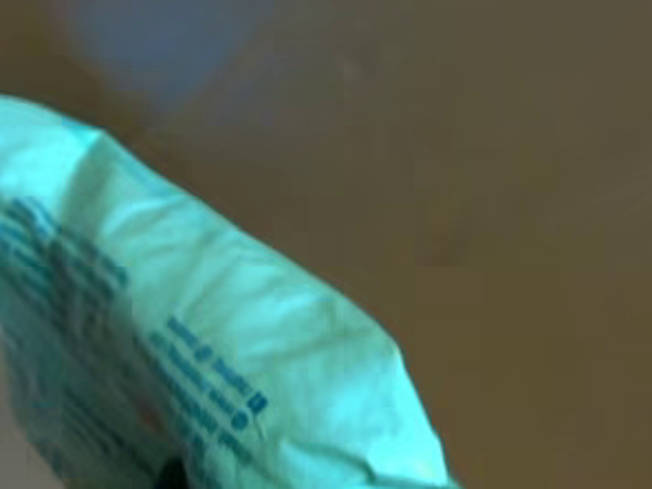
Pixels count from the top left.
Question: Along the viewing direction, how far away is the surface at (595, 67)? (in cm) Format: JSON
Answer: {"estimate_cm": 28.1}

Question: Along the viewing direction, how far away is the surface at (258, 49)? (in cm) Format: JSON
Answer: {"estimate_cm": 32.6}

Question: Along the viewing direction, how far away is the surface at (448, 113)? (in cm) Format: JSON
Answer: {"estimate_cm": 31.7}

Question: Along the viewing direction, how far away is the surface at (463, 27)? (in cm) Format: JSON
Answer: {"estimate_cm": 28.7}

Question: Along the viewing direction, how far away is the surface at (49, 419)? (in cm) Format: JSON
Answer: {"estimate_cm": 11.3}

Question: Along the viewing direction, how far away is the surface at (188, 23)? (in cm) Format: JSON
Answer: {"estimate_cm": 32.8}

